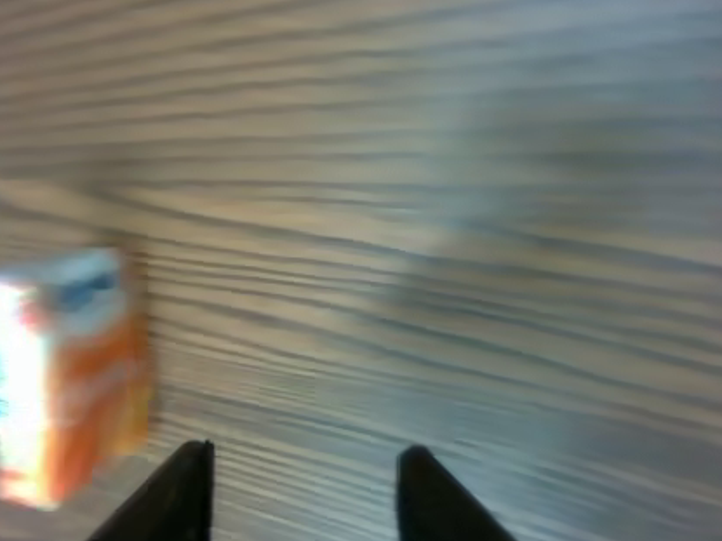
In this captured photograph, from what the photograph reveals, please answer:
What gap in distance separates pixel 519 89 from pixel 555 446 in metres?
0.104

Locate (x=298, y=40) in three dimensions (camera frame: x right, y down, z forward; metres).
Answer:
(-0.019, -0.070, 0.171)

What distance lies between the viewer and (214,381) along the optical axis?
203 mm

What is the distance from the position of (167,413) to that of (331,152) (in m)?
0.118

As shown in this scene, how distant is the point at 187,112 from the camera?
18.6 cm

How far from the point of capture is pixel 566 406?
0.170 metres

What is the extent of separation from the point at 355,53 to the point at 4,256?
16.6 centimetres

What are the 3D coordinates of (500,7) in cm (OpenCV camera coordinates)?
(3.7, -7.1, 15.5)

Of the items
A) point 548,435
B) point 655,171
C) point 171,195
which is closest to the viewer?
point 655,171

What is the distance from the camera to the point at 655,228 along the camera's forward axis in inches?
6.09

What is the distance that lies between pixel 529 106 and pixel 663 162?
0.119ft

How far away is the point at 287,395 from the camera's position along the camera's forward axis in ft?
0.640

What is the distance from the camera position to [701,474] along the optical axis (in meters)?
0.163

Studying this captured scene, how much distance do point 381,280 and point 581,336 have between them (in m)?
0.059

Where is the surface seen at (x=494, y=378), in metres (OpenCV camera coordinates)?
(0.040, 0.032, 0.174)

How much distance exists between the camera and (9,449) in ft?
0.538

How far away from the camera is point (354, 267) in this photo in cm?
18.0

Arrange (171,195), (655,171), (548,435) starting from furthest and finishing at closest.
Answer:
(171,195), (548,435), (655,171)

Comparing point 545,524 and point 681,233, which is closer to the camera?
point 681,233

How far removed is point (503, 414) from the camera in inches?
6.91

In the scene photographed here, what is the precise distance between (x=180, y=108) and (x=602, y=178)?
0.435 ft

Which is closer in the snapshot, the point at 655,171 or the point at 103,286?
the point at 655,171

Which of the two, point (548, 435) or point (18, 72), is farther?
point (18, 72)
